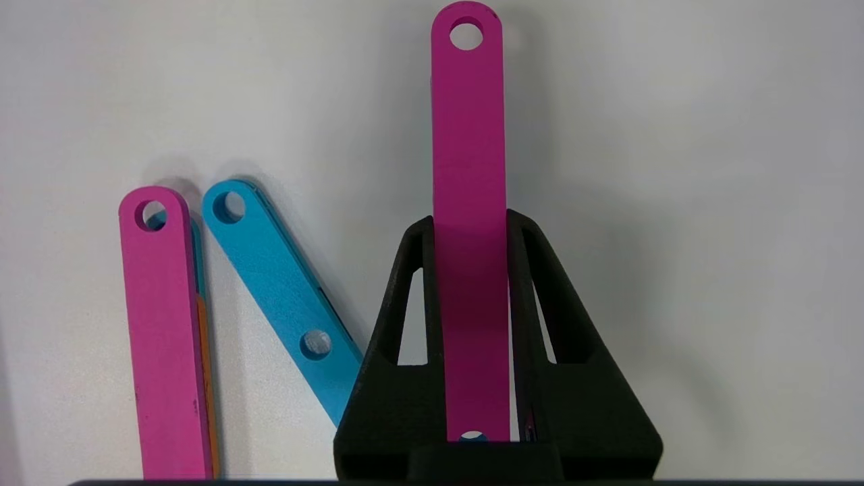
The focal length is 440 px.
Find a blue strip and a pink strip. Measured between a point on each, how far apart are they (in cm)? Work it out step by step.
Blue strip: at (283, 304), depth ~ 13.8 cm
Pink strip: at (165, 337), depth ~ 13.4 cm
Offset across the image ~ 3.7 cm
Depth offset = 13.8 - 13.4 = 0.4 cm
Distance = sqrt(offset across the image**2 + depth offset**2) = sqrt(3.7**2 + 0.4**2) = 3.7 cm
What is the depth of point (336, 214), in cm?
14.4
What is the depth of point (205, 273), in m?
0.144
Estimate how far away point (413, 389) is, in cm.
8.1
